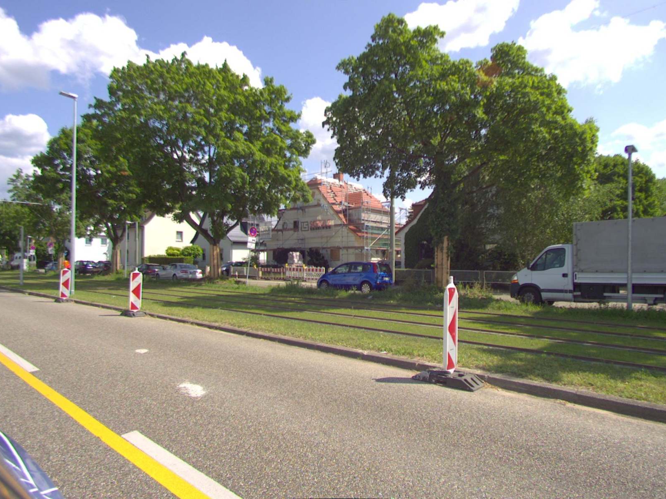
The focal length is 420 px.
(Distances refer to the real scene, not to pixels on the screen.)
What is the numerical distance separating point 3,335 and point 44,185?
119 ft

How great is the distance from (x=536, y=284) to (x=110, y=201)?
36573mm

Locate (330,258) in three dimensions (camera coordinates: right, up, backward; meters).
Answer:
(-0.20, -0.85, -39.20)

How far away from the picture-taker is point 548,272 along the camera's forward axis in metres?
13.6

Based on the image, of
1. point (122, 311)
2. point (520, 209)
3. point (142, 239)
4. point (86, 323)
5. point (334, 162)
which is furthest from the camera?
point (142, 239)

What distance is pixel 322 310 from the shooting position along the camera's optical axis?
13.3 metres

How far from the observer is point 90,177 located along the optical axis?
39.1 m

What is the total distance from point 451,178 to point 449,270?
11.6ft

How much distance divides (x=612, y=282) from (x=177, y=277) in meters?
26.9

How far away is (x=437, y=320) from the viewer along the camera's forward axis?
1082cm

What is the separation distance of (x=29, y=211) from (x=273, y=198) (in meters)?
35.6

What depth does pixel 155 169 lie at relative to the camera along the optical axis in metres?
25.3

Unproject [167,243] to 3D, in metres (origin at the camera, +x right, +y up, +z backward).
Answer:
(-25.03, 0.82, -63.55)

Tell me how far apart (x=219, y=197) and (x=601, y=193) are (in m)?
20.1

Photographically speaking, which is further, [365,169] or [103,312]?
[365,169]

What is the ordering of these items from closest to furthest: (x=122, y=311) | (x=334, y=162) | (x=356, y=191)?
(x=122, y=311), (x=334, y=162), (x=356, y=191)

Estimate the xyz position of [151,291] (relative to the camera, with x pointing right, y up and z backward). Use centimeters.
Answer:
(-968, -219, -2249)

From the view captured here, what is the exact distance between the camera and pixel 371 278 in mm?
18635

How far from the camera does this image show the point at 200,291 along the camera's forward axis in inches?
894

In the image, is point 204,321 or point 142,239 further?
point 142,239

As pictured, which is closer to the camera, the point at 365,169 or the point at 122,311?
the point at 122,311

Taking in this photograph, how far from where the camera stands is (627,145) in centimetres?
1128

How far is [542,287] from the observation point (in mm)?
13698
